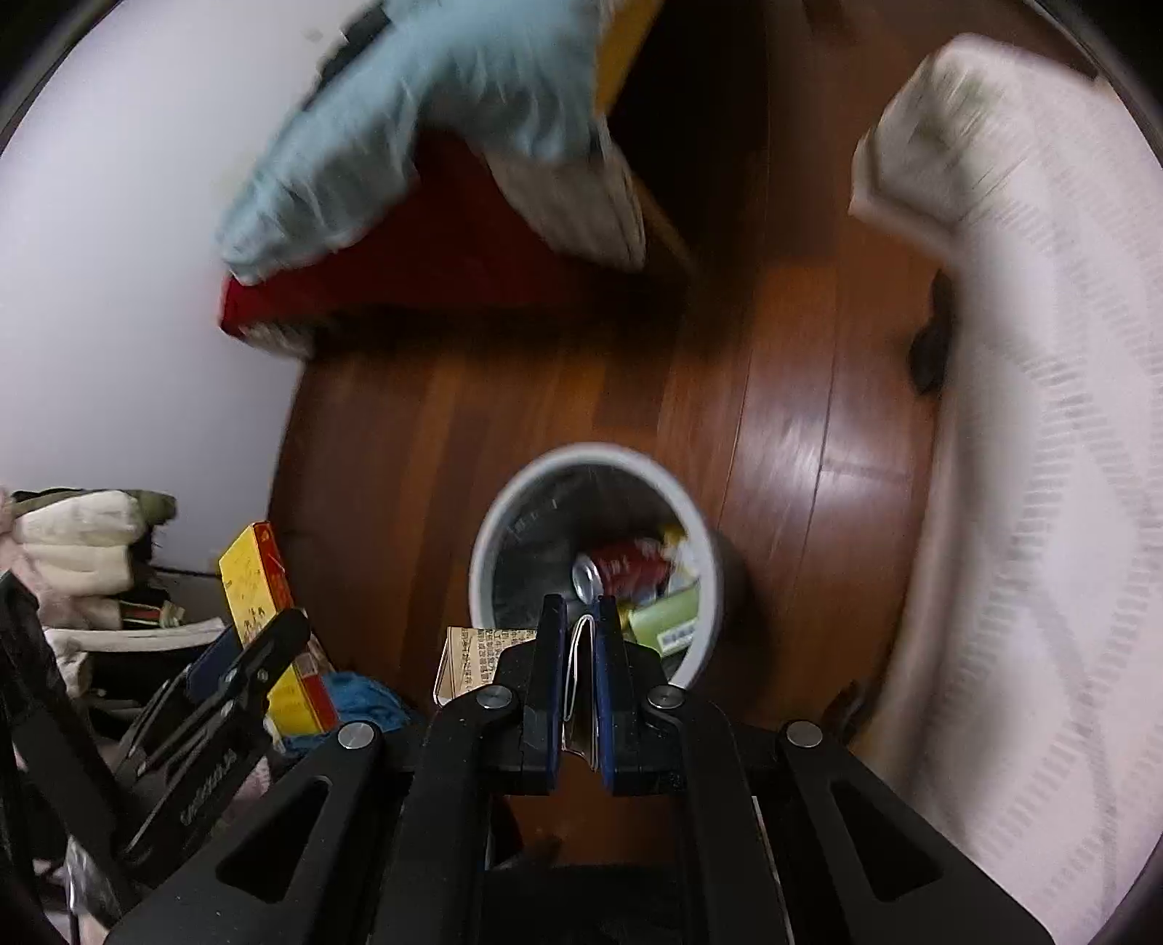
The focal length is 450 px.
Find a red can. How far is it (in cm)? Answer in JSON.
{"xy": [627, 569], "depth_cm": 49.8}
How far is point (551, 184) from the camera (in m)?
0.394
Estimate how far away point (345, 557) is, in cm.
110.9
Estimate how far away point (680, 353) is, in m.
0.648
